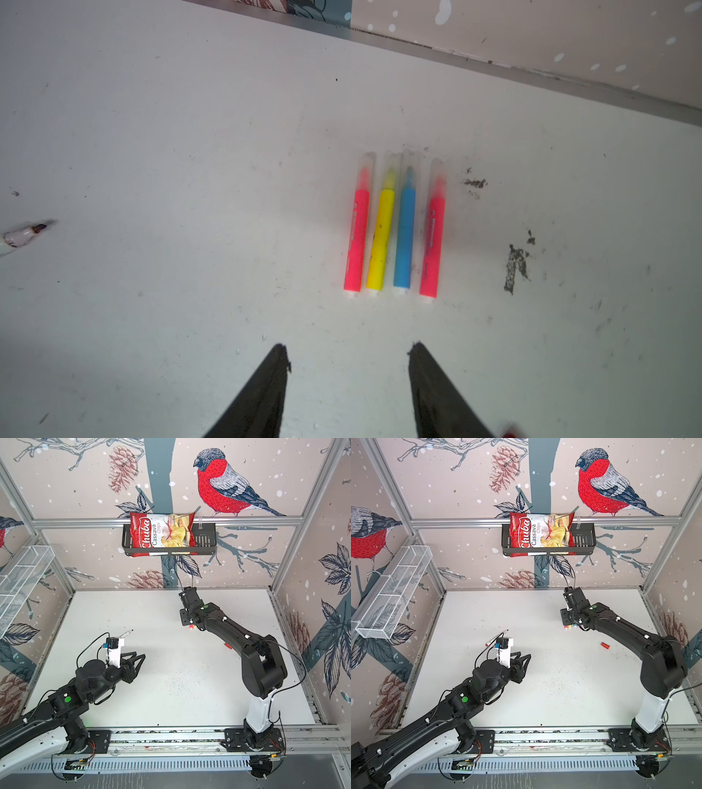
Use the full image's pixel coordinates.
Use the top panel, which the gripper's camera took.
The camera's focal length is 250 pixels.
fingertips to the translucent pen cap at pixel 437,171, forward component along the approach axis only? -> About 20.0 cm.
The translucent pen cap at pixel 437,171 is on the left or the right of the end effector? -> Right.
